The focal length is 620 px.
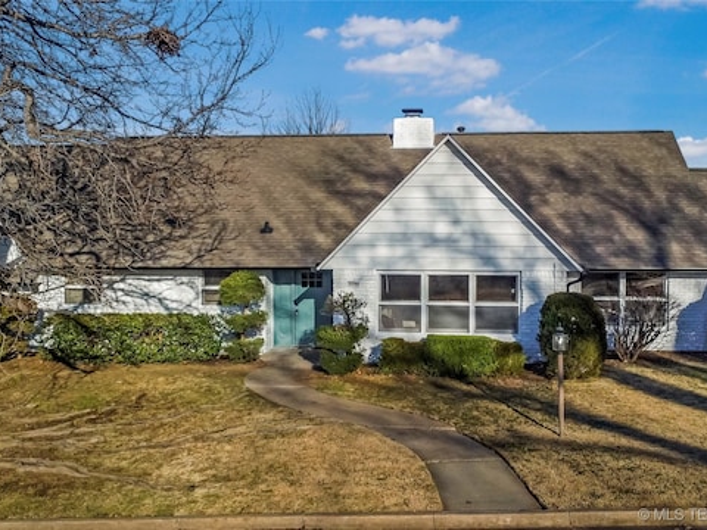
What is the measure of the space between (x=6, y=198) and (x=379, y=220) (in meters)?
8.24

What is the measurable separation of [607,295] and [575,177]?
4596mm

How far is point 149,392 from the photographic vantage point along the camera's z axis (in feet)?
44.5

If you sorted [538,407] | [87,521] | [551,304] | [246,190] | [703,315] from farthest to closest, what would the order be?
[246,190] > [703,315] > [551,304] > [538,407] > [87,521]

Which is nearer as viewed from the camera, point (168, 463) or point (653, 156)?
point (168, 463)

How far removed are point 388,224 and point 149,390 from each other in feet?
22.3

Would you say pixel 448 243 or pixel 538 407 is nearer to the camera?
pixel 538 407

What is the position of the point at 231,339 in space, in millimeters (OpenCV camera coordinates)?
(-3329, 2046, 17350)

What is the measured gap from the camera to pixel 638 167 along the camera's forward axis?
19924 mm

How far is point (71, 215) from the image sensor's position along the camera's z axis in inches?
427

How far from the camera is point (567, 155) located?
2080 centimetres

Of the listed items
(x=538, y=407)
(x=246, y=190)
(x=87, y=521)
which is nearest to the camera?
(x=87, y=521)

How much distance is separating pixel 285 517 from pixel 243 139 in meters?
17.4

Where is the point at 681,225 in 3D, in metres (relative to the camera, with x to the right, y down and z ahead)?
(9.60, -1.15, 17.66)

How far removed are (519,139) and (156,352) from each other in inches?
552

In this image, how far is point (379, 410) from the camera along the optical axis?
38.3ft

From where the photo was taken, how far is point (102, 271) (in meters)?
14.5

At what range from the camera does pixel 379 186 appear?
65.0 feet

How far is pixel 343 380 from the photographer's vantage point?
14205 millimetres

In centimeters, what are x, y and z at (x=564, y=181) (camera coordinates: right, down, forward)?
(680, -268, 1962)

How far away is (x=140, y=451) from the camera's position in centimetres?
970

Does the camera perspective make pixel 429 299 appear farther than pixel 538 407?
Yes

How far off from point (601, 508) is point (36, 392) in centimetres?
1183
